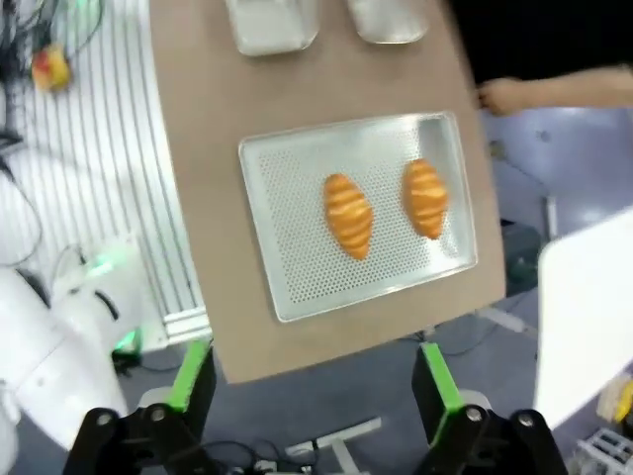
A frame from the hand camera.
**Question:** Camera-to-point at 51,444 range, in centimetres?
**Answer:** ~129.8 centimeters

**Question:** The point at 467,120 closer than the point at 179,143? (Y/N)
**Answer:** N

**Question:** Which one is farther, camera-wise: the point at 515,215 or the point at 67,106?
**Answer:** the point at 515,215

**Question:** Looking at this photo, what's the depth of the point at 49,155, in centimetres?
**Answer:** ~58.4 centimeters

**Question:** Under 27 centimeters from the camera, the point at 398,133? (Y/N)
**Answer:** N

